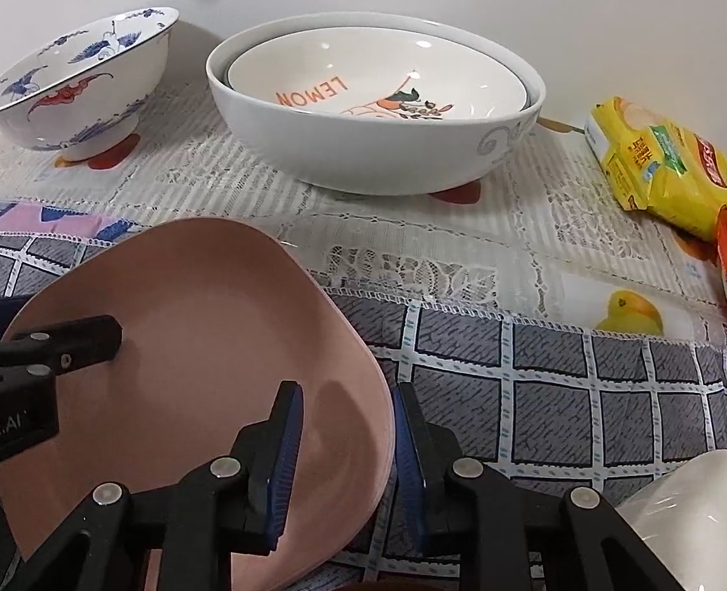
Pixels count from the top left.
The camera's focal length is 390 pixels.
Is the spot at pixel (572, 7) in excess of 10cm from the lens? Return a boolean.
True

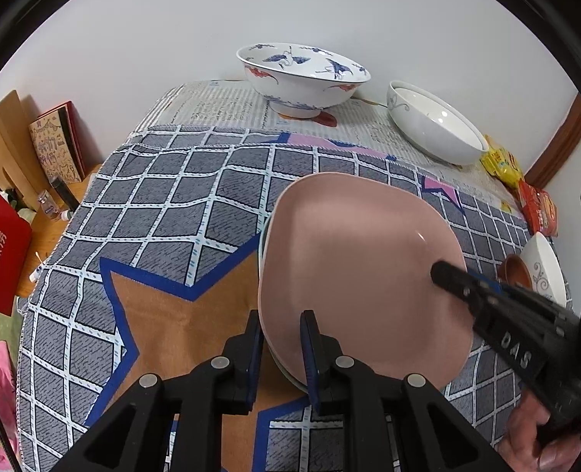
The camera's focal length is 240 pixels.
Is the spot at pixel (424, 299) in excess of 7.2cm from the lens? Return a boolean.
True

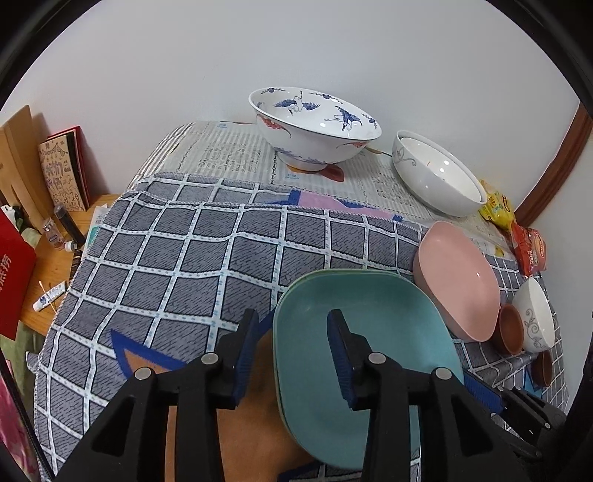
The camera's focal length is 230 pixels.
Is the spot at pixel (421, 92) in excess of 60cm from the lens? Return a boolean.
False

